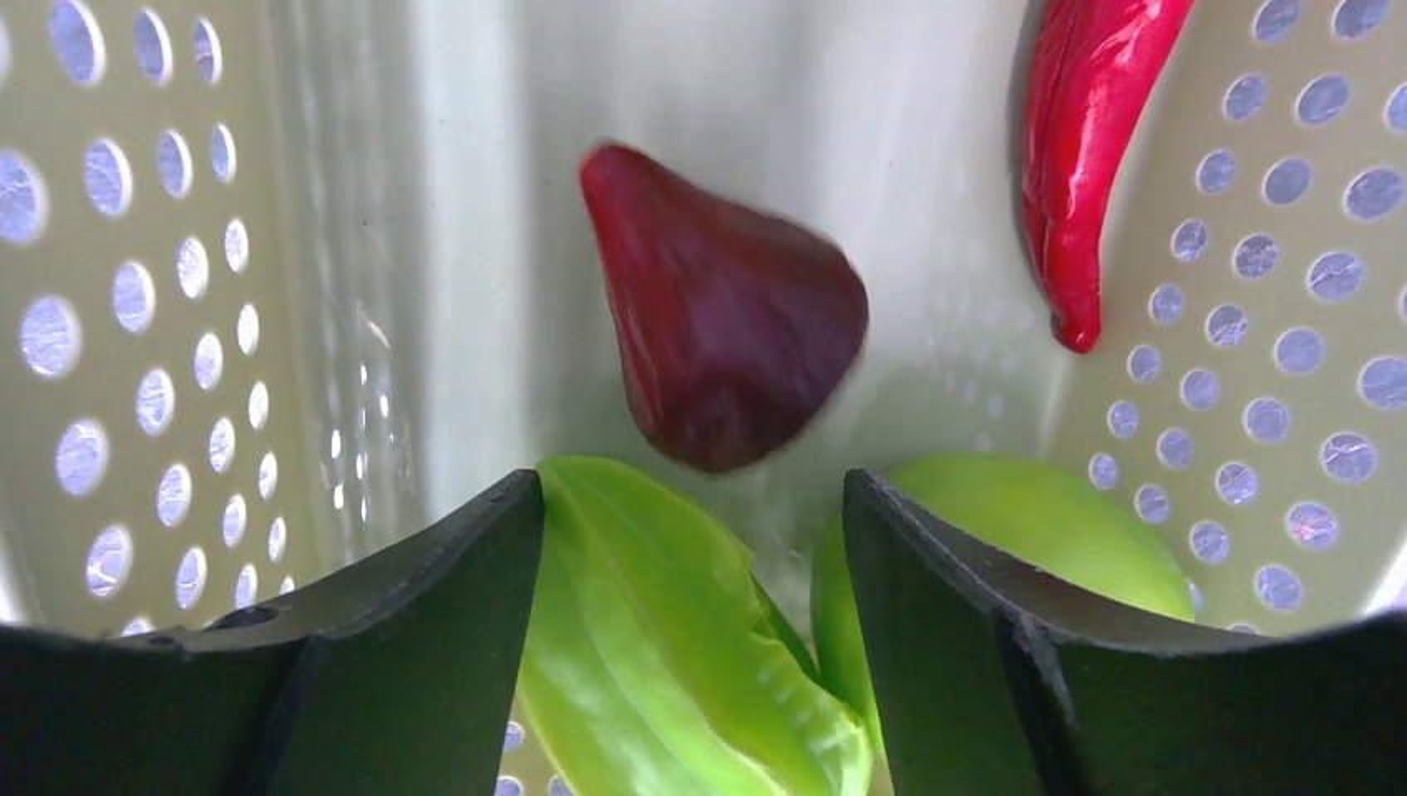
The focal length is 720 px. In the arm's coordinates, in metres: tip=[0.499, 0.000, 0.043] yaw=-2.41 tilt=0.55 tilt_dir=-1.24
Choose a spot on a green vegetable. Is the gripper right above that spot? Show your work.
Green vegetable: pixel (676, 705)
Spot straight below the gripper: (692, 480)
Error right in the picture: about -0.011 m
Error up in the picture: about -0.023 m
Picture right, in the arm's axes = (cos(yaw), sin(yaw)) = (cos(-2.41), sin(-2.41)) = (-0.744, -0.668)
Picture up, in the arm's axes = (-sin(yaw), cos(yaw)) = (0.668, -0.744)
Move = error right * picture right + error up * picture up = -0.011 * (-0.744, -0.668) + (-0.023) * (0.668, -0.744) = (-0.007, 0.024) m
New position = tip + move = (0.499, 0.000) + (-0.007, 0.024) = (0.492, 0.024) m
Distance to move = sqrt((-0.007)^2 + 0.024^2) = 0.025 m
Lined up (within 0.02 m)? 0.025 >= 0.02, so no
